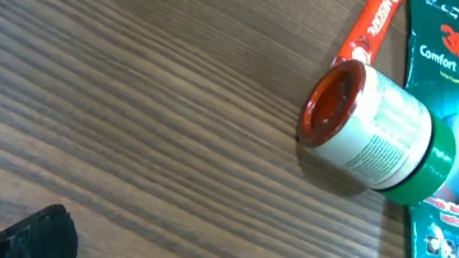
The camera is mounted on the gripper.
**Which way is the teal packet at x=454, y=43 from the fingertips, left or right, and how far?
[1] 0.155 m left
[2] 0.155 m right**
[2] 0.155 m right

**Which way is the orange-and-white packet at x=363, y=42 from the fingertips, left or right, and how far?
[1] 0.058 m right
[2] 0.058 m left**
[1] 0.058 m right

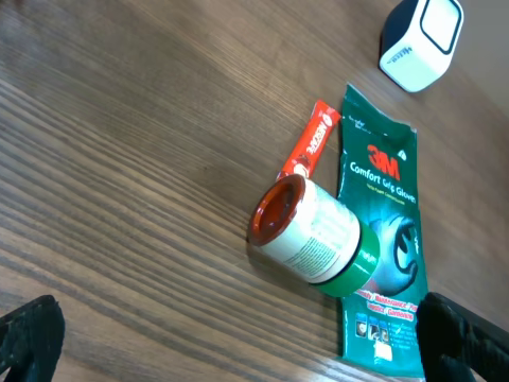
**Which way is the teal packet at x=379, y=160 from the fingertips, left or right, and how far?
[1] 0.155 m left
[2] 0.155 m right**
[2] 0.155 m right

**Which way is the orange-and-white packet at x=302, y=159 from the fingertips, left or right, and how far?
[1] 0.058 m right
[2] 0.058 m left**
[1] 0.058 m right

